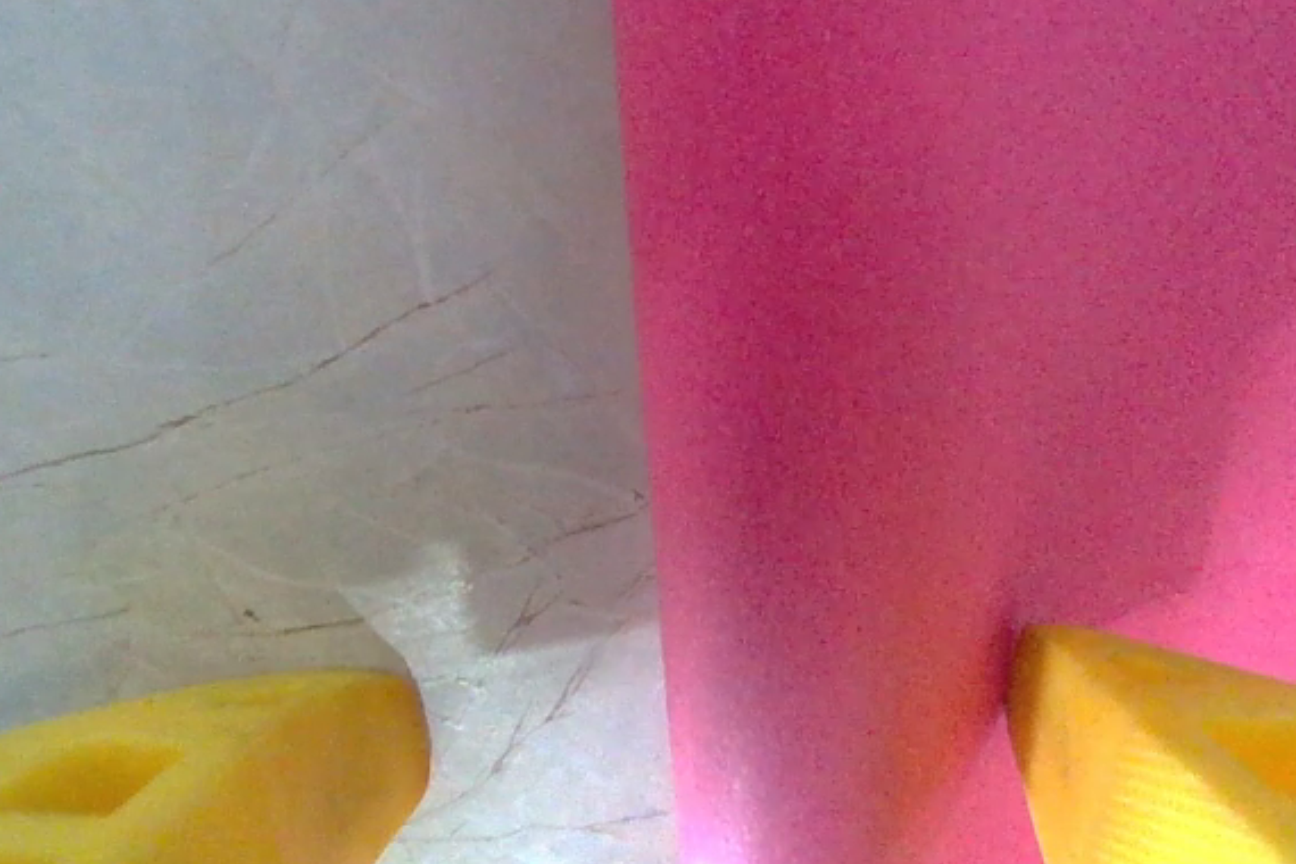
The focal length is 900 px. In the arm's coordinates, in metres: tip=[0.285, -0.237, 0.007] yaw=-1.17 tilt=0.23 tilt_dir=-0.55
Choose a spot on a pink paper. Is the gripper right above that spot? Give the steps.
Pink paper: at (1024, 96)
Spot straight below the gripper: (688, 675)
Error right in the image ≈ 0.027 m
Error up in the image ≈ 0.058 m
Image right, in the arm's axes = (cos(yaw), sin(yaw)) = (cos(-1.17), sin(-1.17)) = (0.390, -0.921)
Image up, in the arm's axes = (-sin(yaw), cos(yaw)) = (0.921, 0.390)
Move = error right × image right + error up × image up = 0.027 × (0.390, -0.921) + 0.058 × (0.921, 0.390) = (0.064, -0.002) m
Target = tip + move = (0.285, -0.237) + (0.064, -0.002) = (0.349, -0.239) m
Length of the move = √(0.064² + (-0.002)²) = 0.064 m
Lined up (within 0.02 m)? 0.064 ≥ 0.02, so no
